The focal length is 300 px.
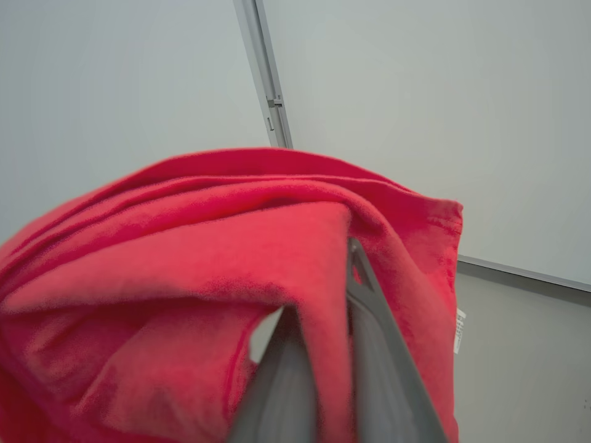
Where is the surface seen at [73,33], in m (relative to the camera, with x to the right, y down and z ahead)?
(-0.331, -0.281, 0.486)

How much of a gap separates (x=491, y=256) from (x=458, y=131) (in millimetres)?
324

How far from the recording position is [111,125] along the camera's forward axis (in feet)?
1.861

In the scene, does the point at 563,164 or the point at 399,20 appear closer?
the point at 563,164

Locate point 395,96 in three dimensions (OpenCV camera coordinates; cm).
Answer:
(23.5, -29.4, 70.9)

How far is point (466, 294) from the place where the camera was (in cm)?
77.7

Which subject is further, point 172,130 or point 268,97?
point 268,97

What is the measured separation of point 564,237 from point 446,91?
406mm

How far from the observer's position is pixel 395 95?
708 mm

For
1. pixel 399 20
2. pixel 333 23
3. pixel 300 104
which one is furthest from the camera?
pixel 300 104

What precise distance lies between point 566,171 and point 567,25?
256mm

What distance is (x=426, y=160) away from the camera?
0.725 m

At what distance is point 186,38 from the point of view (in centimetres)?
68.3

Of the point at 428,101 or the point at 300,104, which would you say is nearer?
the point at 428,101

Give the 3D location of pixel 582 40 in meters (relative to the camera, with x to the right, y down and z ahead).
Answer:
(0.473, -0.304, 0.453)

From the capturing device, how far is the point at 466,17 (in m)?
0.550

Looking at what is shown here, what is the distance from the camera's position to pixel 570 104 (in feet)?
1.637

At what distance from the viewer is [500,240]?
26.89 inches

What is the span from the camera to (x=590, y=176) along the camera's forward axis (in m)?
0.516

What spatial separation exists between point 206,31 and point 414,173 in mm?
583

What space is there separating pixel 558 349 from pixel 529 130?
0.471 metres

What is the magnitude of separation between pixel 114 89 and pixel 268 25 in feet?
1.553

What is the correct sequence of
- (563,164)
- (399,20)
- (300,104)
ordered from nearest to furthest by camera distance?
(563,164)
(399,20)
(300,104)
